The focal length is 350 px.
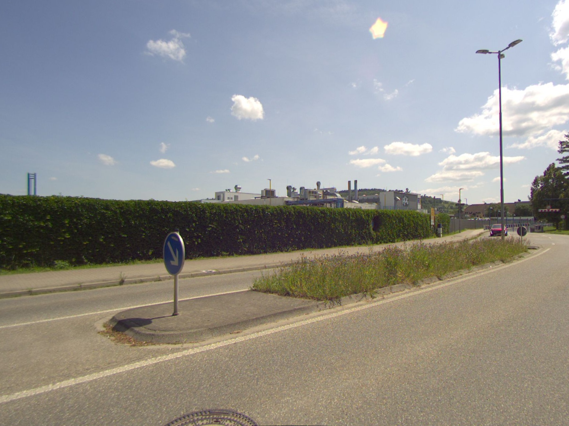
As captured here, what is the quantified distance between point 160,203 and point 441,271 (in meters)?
10.6

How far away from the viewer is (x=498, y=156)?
712 inches

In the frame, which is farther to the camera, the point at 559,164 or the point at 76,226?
the point at 559,164

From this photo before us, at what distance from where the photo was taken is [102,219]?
1281 centimetres

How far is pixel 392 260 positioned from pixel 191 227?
9.40m

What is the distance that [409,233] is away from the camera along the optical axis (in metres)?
30.3

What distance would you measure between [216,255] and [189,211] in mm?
2181

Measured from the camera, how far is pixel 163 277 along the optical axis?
34.4ft

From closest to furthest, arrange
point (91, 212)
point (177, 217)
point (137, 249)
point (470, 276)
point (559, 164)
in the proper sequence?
point (470, 276) → point (91, 212) → point (137, 249) → point (177, 217) → point (559, 164)

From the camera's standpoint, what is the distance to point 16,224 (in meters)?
11.4

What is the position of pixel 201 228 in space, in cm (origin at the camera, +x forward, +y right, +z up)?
(1527, -360, -62)

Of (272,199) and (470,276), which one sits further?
(272,199)

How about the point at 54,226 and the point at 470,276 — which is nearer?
the point at 470,276

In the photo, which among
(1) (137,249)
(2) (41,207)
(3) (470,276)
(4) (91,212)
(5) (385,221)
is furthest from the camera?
(5) (385,221)

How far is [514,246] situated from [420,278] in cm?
874

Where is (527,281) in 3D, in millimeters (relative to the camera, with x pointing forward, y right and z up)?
(8349, 5917, -1604)

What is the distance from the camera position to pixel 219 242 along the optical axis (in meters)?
15.9

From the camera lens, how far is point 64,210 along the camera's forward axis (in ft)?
39.9

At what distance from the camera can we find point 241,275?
10559 mm

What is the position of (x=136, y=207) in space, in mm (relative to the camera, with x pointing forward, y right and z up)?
(13529, -5630, 185)

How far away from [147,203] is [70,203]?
254 centimetres

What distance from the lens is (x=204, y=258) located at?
14.1 metres

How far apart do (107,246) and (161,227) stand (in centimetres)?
205
